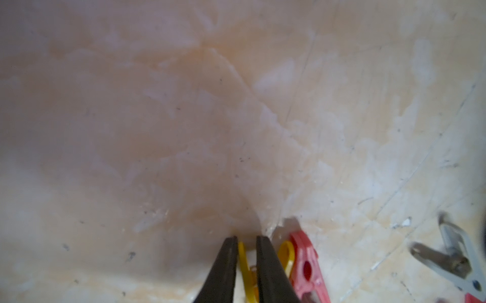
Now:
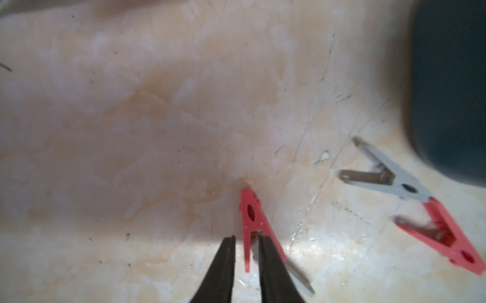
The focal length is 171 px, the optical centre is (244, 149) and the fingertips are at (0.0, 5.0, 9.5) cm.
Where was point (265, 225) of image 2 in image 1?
[320, 285]
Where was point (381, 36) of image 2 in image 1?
out of view
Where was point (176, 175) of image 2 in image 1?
[227, 192]
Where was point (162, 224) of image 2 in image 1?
[188, 251]
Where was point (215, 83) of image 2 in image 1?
[323, 85]
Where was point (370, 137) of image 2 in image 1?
[455, 217]
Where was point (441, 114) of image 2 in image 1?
out of view
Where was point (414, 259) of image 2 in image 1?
out of view
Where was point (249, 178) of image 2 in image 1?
[318, 224]
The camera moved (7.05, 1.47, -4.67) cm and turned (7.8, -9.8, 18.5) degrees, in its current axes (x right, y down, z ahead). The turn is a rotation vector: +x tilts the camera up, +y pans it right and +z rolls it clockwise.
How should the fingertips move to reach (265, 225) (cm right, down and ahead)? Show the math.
Same point in image 1: (320, 285)
Lens distortion: small
Corrected for the turn = (320, 285) rotated by (-7.8, 9.8, -18.5) degrees = (428, 303)
Parallax in x = 428 − 265 = 163 px
Pixels from centre = 428 − 244 = 184 px
Depth = (focal length × move right − pixels from centre × move ahead) / parallax = (171 × 7.05 − 184 × (-4.67)) / 163 = (1205.55 − (-859.28)) / 163 = 2064.83 / 163 = 12.7 cm
Right of the camera ≈ 1.5 cm
Down from the camera ≈ 5.3 cm
Offset = (right, down, depth) − fingertips = (1.5, 5.3, 12.7) − (0.0, 5.0, 9.5) = (1.5, 0.3, 3.2) cm
Between the fingers? no
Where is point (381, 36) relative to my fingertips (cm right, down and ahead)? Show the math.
Same point in image 1: out of view, so can't triangulate
Estimated depth ≈ 13.3 cm
Right of the camera ≈ 10.7 cm
Down from the camera ≈ -8.3 cm
Offset = (right, down, depth) − fingertips = (10.7, -8.3, 13.3) − (0.0, 5.0, 9.5) = (10.7, -13.3, 3.8) cm
Between the fingers? no
